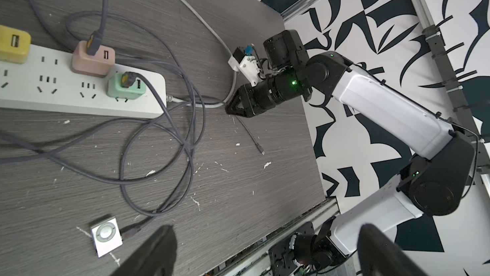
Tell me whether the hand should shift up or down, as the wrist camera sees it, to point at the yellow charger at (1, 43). Up.
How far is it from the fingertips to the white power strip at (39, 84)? About 34.4cm.
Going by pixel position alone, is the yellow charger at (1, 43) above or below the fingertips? Above.
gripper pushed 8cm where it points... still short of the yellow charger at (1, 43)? Yes.
